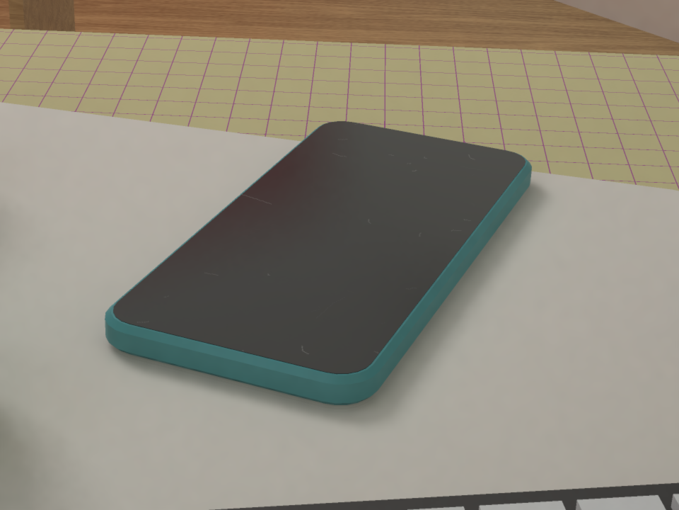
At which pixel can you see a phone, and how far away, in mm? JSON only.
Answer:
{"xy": [324, 263], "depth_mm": 385}

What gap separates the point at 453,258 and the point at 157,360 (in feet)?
0.280

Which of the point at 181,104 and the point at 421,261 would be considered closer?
the point at 421,261

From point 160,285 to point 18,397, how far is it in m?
0.050

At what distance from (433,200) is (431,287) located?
0.052 metres

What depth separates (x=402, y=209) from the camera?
41.6 cm

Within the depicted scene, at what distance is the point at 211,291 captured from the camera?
370mm

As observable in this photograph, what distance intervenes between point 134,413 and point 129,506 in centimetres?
3.4

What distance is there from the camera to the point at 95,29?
3.106m

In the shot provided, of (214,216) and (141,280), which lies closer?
(141,280)

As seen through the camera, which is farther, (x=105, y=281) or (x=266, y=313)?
(x=105, y=281)

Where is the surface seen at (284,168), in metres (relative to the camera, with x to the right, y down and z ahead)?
(-0.016, -0.025, 0.438)

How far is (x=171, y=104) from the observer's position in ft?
1.655

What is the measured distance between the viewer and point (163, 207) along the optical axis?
431 millimetres

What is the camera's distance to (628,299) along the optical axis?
39.0 centimetres

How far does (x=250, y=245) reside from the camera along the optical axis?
39.3cm

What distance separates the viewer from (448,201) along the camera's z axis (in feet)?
1.383

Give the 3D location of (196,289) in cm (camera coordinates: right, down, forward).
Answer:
(-3.5, 0.9, 37.1)
